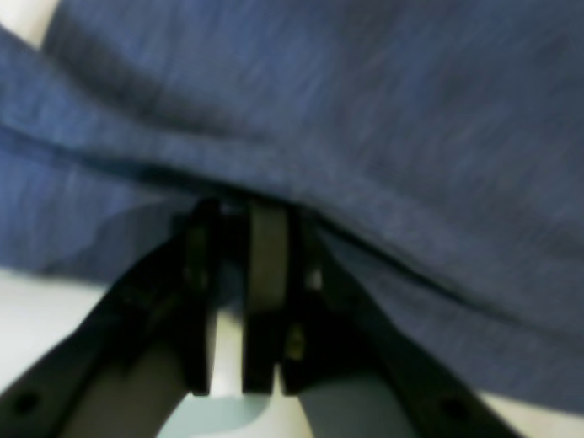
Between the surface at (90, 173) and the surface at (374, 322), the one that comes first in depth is the surface at (374, 322).
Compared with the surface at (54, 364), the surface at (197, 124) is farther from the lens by five centimetres.
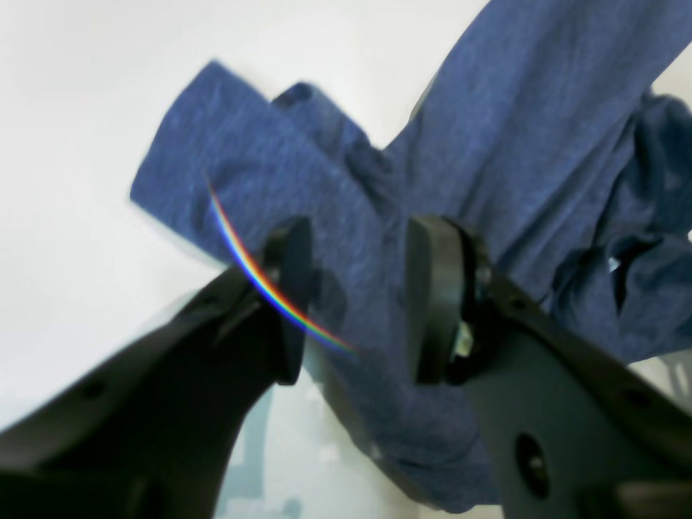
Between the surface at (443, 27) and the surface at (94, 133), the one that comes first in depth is the surface at (94, 133).
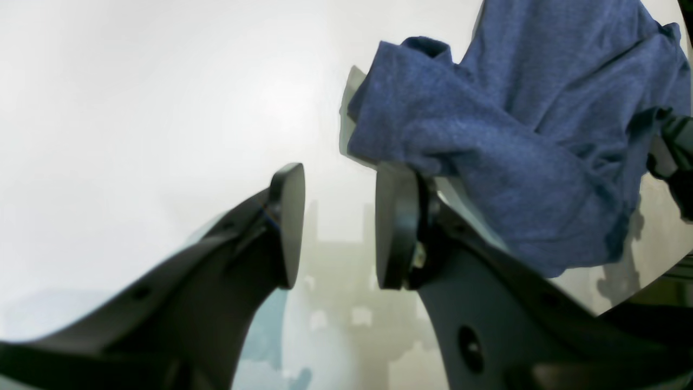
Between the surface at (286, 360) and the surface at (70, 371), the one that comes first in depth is the surface at (70, 371).
